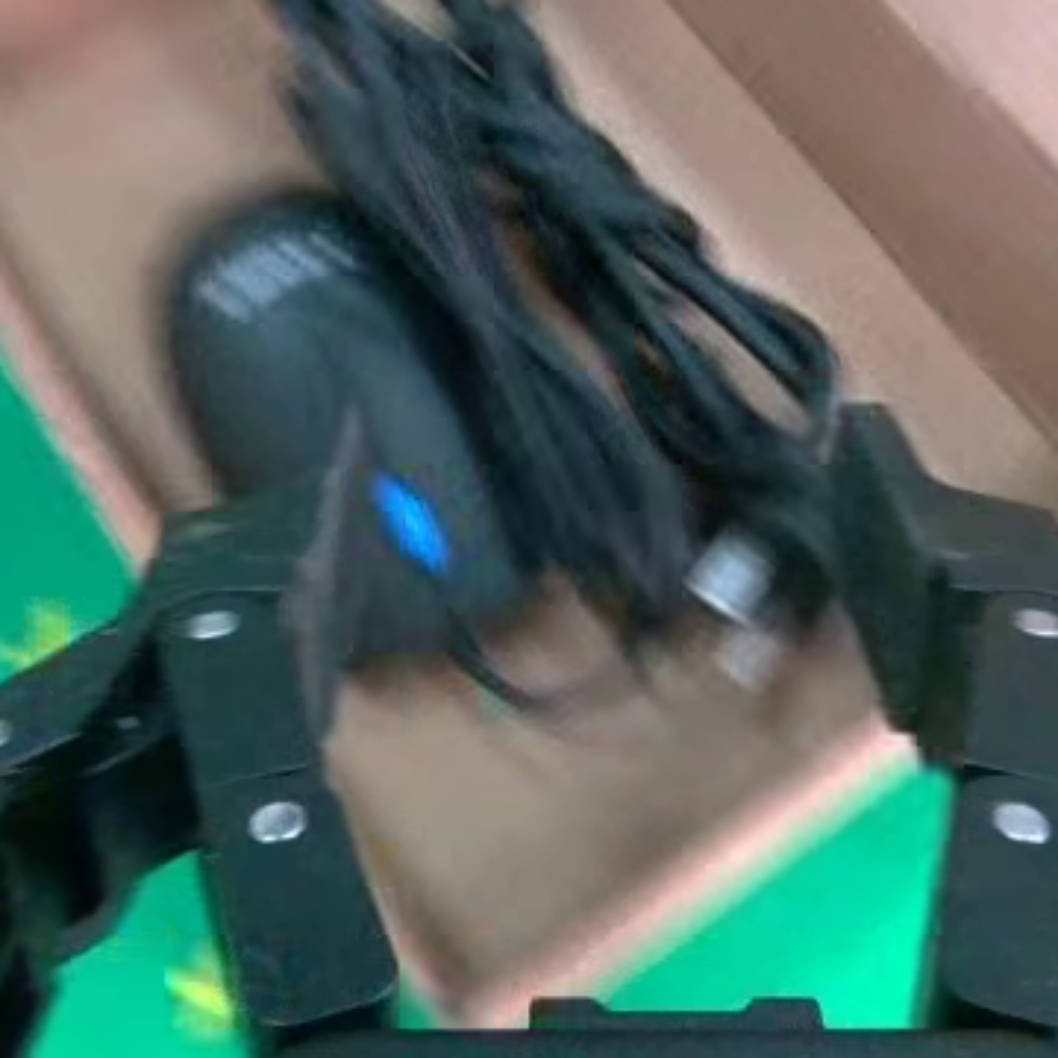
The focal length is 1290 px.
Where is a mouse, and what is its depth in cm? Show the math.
Pixel: (304, 336)
Opposite edges: (244, 204), (435, 650)
Size in the image = √((435 − 244)² + (650 − 204)²) = 485 px
True size ≈ 9.5 cm
Depth = focal length × true size / size in the image = 1290 × 9.5 / 485 = 25.3 cm
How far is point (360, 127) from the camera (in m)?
0.245
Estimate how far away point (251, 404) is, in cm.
24.3
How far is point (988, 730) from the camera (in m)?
0.099
